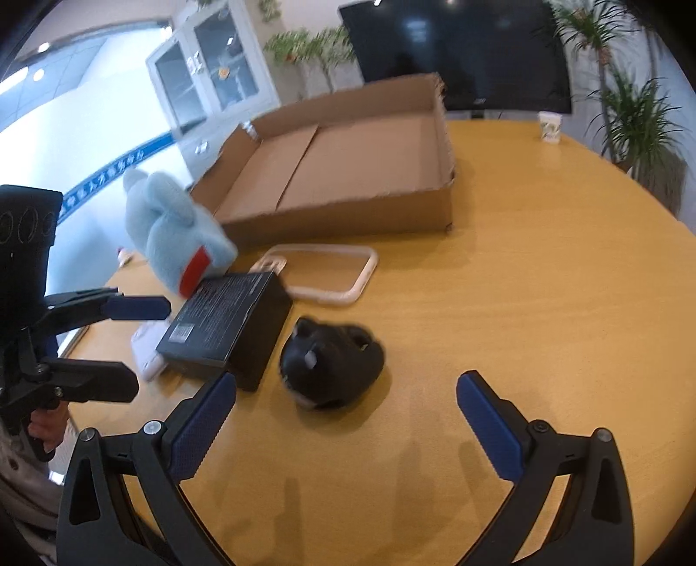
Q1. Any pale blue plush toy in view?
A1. yes

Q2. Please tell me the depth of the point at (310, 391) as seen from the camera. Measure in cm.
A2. The point at (310, 391) has a depth from the camera of 14 centimetres.

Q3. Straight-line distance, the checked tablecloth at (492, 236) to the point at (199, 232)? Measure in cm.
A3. I'd need a view that shows the checked tablecloth, and this one doesn't.

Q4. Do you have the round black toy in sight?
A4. yes

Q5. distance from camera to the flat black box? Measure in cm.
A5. The flat black box sits 21 centimetres from the camera.

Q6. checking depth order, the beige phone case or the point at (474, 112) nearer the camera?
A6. Depth-wise, of the beige phone case and the point at (474, 112), the nearer is the beige phone case.

